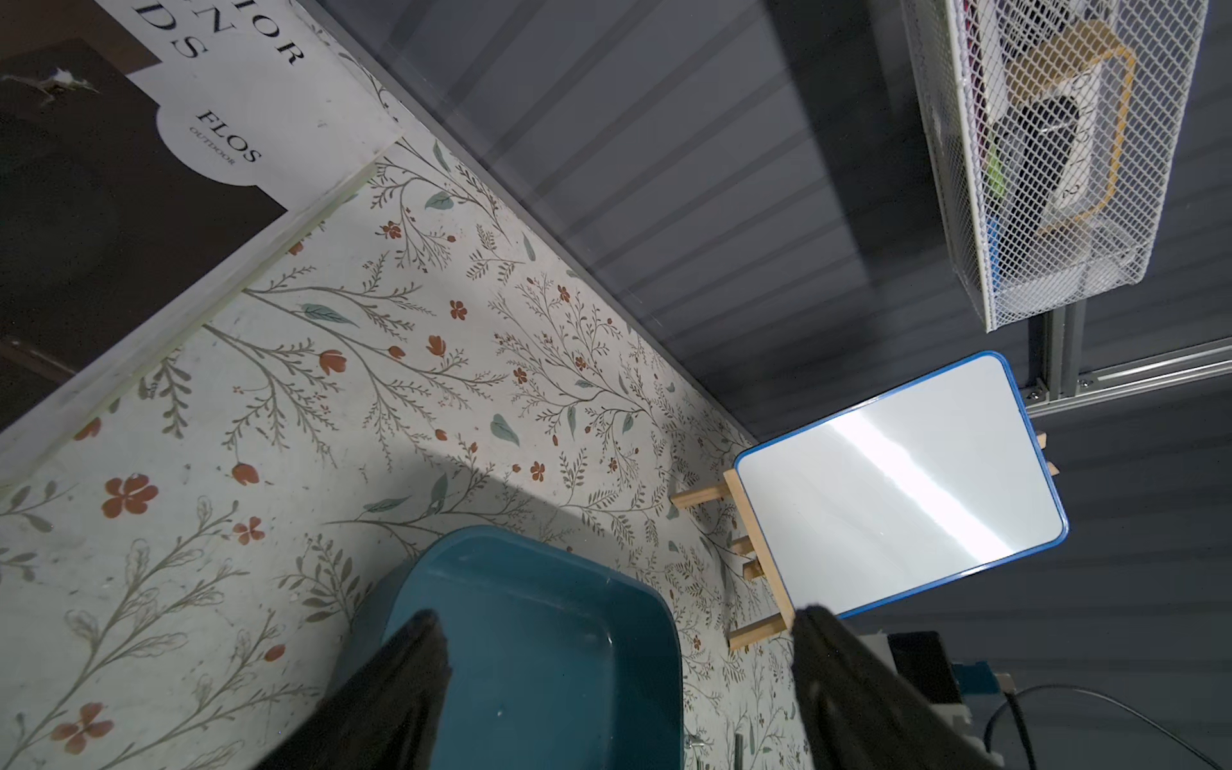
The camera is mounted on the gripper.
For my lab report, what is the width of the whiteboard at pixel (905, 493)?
around 8.0 inches
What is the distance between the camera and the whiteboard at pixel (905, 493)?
around 18.3 inches
